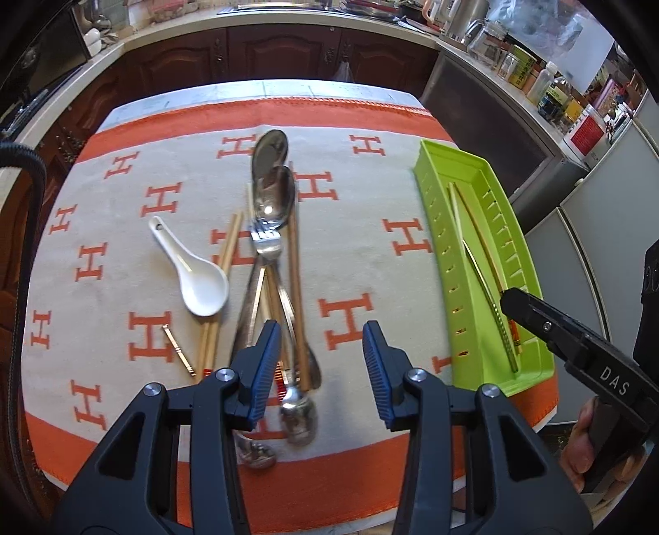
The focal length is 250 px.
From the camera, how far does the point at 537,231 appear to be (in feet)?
1.606

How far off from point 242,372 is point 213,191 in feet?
0.721

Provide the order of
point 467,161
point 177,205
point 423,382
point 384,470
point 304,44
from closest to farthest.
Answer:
point 423,382, point 384,470, point 177,205, point 467,161, point 304,44

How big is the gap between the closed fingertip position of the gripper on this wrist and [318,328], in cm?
7.5

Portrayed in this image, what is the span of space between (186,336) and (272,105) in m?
0.349

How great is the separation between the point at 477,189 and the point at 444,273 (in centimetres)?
18.0

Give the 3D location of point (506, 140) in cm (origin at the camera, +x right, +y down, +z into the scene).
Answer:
(51.6, -33.0, 51.7)

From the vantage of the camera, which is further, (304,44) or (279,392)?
(304,44)

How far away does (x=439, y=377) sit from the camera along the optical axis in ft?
0.632

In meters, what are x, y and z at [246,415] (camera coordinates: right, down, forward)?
(-0.025, 0.051, 0.068)

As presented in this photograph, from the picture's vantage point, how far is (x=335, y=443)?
15.8cm

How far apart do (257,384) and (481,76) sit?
878mm

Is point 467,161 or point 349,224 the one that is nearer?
point 349,224

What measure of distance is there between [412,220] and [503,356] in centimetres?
18.8

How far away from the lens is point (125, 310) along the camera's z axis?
0.577 feet

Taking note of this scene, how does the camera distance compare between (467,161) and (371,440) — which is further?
(467,161)

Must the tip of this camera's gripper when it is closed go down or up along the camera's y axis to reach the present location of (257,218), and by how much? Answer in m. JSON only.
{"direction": "up", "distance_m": 0.071}

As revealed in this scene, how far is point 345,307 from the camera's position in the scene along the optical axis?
0.213 meters

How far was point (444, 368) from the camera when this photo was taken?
0.648 feet

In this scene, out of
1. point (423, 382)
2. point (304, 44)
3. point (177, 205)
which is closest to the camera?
point (423, 382)

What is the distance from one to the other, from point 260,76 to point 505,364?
0.969 meters

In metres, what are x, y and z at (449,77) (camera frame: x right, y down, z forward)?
(0.450, -0.645, 0.650)

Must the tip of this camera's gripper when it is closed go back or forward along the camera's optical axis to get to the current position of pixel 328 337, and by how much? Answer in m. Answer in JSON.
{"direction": "forward", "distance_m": 0.069}

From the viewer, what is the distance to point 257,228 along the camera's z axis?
21.9cm

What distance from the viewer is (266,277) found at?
206mm

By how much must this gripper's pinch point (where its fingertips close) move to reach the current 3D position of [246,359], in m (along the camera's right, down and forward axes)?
(-0.030, 0.007, -0.038)

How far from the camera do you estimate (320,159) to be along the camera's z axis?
0.296 metres
